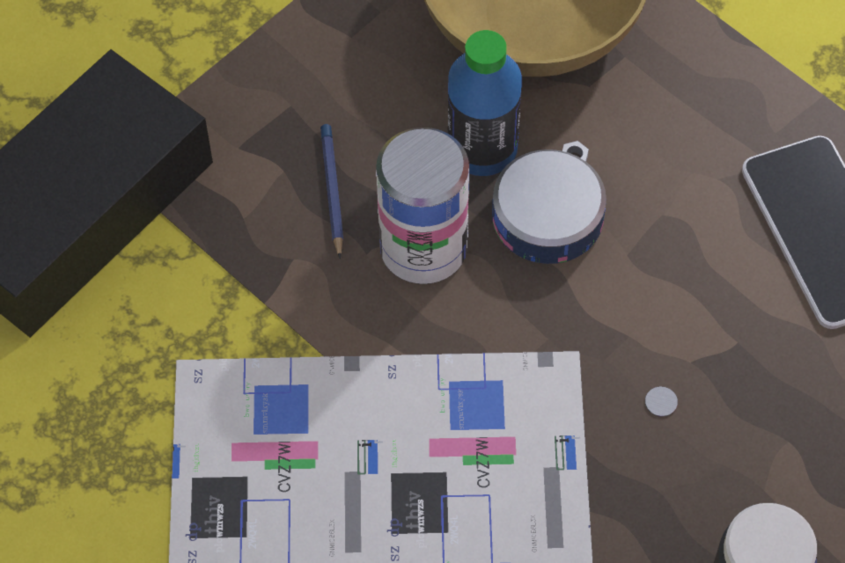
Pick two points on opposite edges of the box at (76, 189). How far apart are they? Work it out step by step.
True size ≈ 11.6 cm
Edge pixels: (20, 130), (128, 243)
Size in the image = √((128 − 20)² + (243 − 130)²) = 156 px
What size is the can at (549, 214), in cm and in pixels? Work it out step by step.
True size ≈ 8.8 cm
Edge pixels: (549, 149), (549, 263)
Size in the image = 263 − 149 = 114 px
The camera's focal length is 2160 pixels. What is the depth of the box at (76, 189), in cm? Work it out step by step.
Depth = focal length × true size / size in the image = 2160 × 11.6 / 156 = 160.6 cm
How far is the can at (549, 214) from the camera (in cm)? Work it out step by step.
Depth = focal length × true size / size in the image = 2160 × 8.8 / 114 = 166.7 cm
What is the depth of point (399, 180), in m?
1.523
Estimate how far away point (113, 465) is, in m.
1.554
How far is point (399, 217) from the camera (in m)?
1.540
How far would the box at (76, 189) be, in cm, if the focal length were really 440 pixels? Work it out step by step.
Depth = focal length × true size / size in the image = 440 × 11.6 / 156 = 32.7 cm
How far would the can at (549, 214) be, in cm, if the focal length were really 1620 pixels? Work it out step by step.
Depth = focal length × true size / size in the image = 1620 × 8.8 / 114 = 125.1 cm
